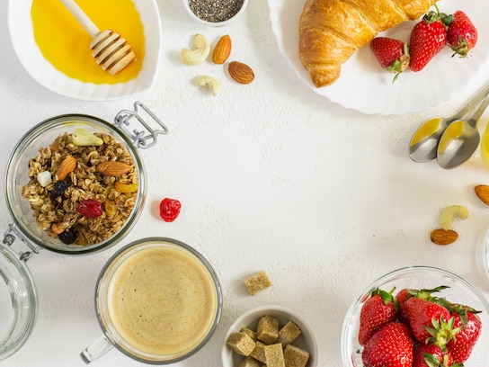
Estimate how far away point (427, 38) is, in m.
0.557
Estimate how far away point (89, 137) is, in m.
0.526
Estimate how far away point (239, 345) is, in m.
0.533
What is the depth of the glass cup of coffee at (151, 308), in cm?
54.2
